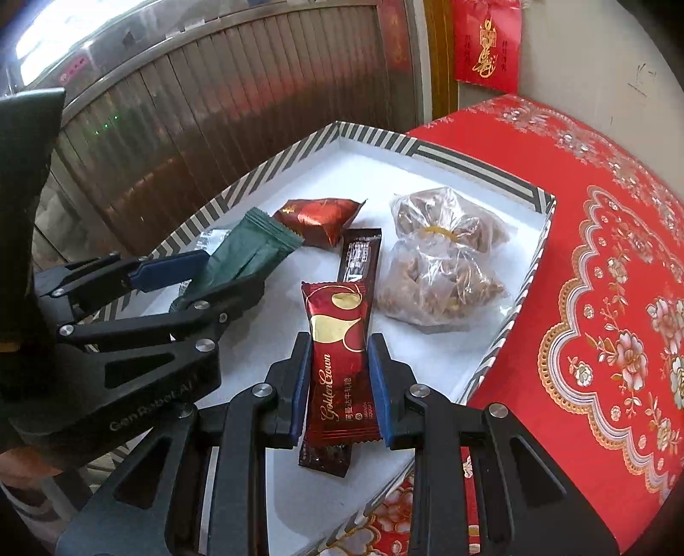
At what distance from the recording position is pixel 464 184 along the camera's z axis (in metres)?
0.192

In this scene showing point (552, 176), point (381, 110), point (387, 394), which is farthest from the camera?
point (381, 110)

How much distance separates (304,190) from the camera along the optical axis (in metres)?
0.236

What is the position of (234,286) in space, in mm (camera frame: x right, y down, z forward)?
(-53, 4, 126)

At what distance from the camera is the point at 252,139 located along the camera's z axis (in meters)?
0.376

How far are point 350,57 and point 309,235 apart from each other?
44.3 cm

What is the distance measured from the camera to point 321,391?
102 mm

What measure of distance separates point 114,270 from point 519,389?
234mm

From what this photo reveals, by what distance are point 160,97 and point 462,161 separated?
0.383 meters

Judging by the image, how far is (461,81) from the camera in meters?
0.479

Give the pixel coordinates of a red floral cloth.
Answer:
(599,256)

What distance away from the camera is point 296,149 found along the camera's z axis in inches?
9.07

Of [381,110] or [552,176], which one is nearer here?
[552,176]

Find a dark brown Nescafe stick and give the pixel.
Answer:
(359, 254)

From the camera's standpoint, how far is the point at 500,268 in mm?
152

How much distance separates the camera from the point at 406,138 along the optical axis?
0.673ft

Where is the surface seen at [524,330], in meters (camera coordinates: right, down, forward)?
(0.113, 0.031, 0.129)

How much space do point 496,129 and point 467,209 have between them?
0.266 m

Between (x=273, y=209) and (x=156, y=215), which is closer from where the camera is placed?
(x=273, y=209)
